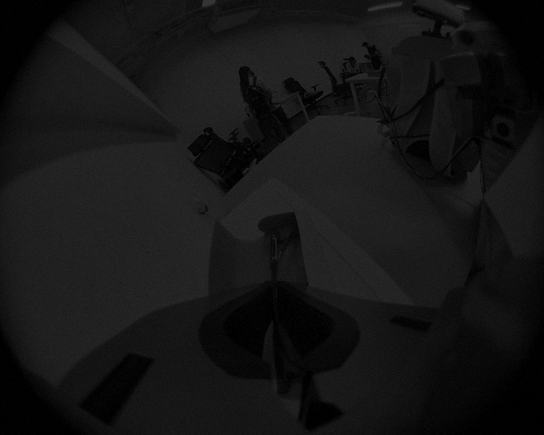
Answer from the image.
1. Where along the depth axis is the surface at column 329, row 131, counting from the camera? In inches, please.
22.4 inches.
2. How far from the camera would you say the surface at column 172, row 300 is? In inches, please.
6.4 inches.
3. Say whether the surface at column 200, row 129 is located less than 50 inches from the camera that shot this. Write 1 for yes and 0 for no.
0
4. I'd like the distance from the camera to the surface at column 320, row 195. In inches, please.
15.0 inches.
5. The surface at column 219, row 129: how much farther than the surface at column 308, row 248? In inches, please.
88.5 inches.
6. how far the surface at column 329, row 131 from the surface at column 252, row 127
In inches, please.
104.9 inches.
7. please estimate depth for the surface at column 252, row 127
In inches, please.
100.7 inches.
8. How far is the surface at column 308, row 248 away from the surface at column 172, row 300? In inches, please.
9.4 inches.
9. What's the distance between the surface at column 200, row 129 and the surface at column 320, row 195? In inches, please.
120.6 inches.
